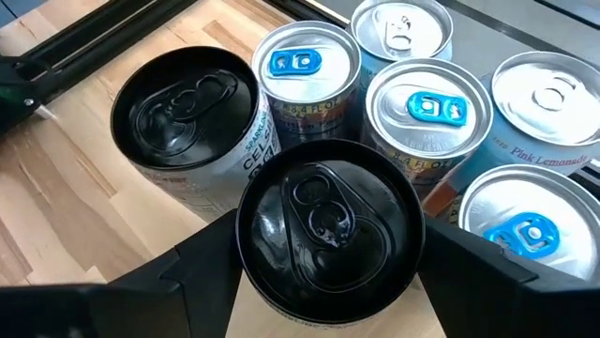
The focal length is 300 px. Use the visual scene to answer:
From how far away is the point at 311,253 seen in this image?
8.9 cm

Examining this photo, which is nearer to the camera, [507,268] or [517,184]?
[507,268]

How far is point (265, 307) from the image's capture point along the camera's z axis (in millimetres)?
223

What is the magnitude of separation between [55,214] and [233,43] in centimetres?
28.4

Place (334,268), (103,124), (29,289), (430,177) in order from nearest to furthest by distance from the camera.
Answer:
(29,289)
(334,268)
(430,177)
(103,124)

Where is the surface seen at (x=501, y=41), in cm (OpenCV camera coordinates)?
(89.9, -58.5, 138.7)

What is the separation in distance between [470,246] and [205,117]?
0.093m

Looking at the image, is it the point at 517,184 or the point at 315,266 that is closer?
the point at 315,266

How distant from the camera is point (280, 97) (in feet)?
0.448

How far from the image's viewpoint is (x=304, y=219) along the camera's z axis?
0.093 m

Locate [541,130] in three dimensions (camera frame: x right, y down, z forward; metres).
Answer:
(0.105, -0.017, 0.135)

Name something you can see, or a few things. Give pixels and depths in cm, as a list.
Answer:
- canned beverage (326, 223): 9.2 cm

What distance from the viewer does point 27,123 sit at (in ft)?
1.198

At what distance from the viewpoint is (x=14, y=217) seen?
314mm

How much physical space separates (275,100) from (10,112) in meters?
0.384

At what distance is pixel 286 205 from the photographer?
9.6 cm

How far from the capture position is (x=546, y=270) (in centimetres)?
6.4
